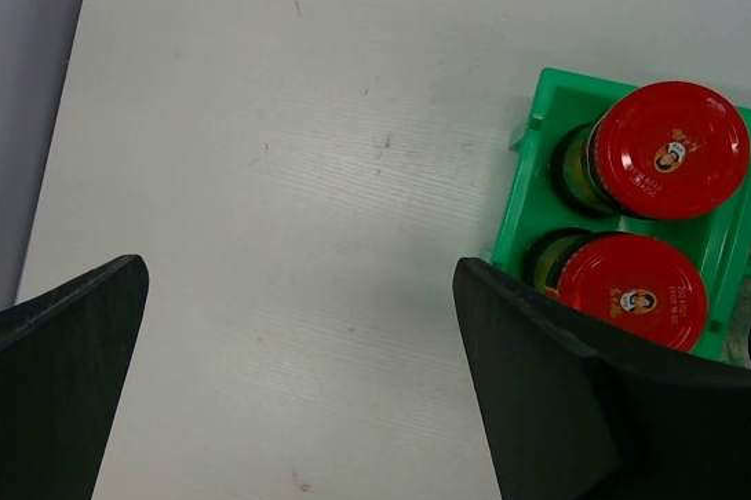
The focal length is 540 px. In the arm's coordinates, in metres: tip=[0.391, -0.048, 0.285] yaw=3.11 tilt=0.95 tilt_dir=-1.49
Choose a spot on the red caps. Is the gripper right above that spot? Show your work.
Red caps: at (656, 199)
Going straight down, the gripper lands at: (367, 248)
Error right in the picture ≈ 0.146 m
Error up in the picture ≈ 0.027 m
Picture right, in the arm's axes = (cos(yaw), sin(yaw)) = (cos(3.11), sin(3.11)) = (-1.000, 0.032)
Picture up, in the arm's axes = (-sin(yaw), cos(yaw)) = (-0.032, -1.000)
Move = error right × picture right + error up × picture up = 0.146 × (-1.000, 0.032) + 0.027 × (-0.032, -1.000) = (-0.147, -0.022) m
Goal = tip + move = (0.391, -0.048) + (-0.147, -0.022) = (0.244, -0.070) m
Distance to move = √((-0.147)² + (-0.022)²) = 0.149 m
Lined up (within 0.02 m)? 0.149 ≥ 0.02, so no
